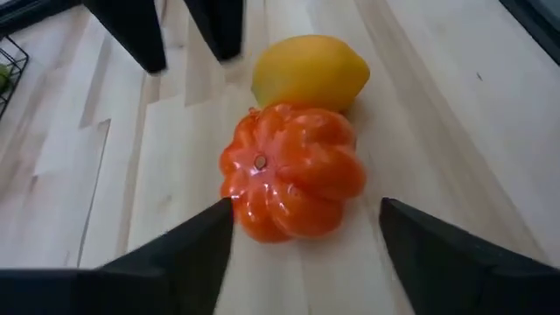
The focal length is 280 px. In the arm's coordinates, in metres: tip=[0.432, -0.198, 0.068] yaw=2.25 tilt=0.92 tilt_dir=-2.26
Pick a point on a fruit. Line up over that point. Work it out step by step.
Fruit: at (292, 170)
Where the gripper would land: (319, 231)
Offset right in the image ~ -0.007 m
Offset up in the image ~ 0.023 m
Image right, in the arm's axes = (cos(yaw), sin(yaw)) = (cos(2.25), sin(2.25)) = (-0.628, 0.778)
Image up, in the arm's axes = (-sin(yaw), cos(yaw)) = (-0.778, -0.628)
Move = offset right * image right + offset up * image up = -0.007 * (-0.628, 0.778) + 0.023 * (-0.778, -0.628) = (-0.013, -0.020) m
Goal = tip + move = (0.432, -0.198) + (-0.013, -0.020) = (0.419, -0.218) m
Distance to move = sqrt((-0.013)**2 + (-0.020)**2) = 0.024 m
Lined up before the move (within 0.02 m)? 0.024 >= 0.02, so no
